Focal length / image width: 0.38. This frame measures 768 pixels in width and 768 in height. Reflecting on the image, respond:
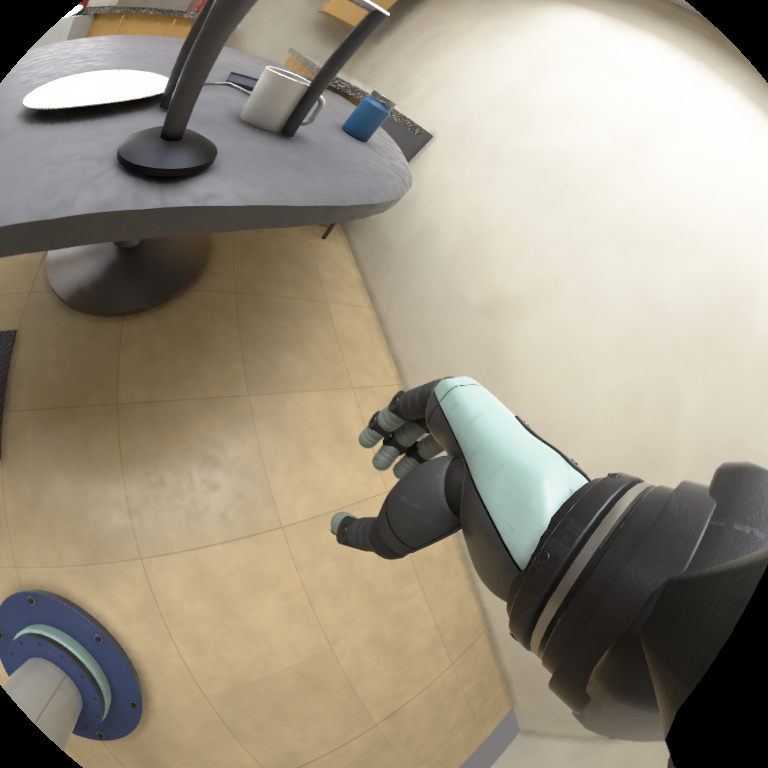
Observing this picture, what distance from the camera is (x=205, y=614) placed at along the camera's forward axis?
0.526 metres

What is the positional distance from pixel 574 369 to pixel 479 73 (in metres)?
1.603

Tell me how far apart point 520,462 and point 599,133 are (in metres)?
1.332

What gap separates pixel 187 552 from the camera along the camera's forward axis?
1.933 ft

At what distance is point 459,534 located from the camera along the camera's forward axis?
120.3cm

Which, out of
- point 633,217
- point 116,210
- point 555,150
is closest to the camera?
point 116,210

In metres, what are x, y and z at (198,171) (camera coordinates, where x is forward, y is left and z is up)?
(0.185, 0.173, 0.199)

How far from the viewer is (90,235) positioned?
0.137 meters

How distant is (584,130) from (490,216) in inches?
22.90

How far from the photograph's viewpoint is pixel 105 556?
42.4cm

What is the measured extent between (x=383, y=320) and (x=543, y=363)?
33.54 inches

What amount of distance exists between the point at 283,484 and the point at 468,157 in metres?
1.550

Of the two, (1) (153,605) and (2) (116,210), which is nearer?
(2) (116,210)

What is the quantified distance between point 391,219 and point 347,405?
3.368 ft

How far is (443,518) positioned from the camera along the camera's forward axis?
9.1 cm

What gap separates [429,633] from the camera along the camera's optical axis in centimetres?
88.6

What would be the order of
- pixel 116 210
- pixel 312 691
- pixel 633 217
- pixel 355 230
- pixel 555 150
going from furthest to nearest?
pixel 355 230, pixel 555 150, pixel 633 217, pixel 312 691, pixel 116 210

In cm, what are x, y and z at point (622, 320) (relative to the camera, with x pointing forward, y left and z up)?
(70.0, -75.4, 20.1)

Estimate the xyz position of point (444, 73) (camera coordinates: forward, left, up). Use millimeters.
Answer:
(1012, -359, 1841)

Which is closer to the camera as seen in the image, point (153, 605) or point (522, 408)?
point (153, 605)

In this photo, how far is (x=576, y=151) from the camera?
0.686 m

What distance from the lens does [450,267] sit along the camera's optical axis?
1.183 m
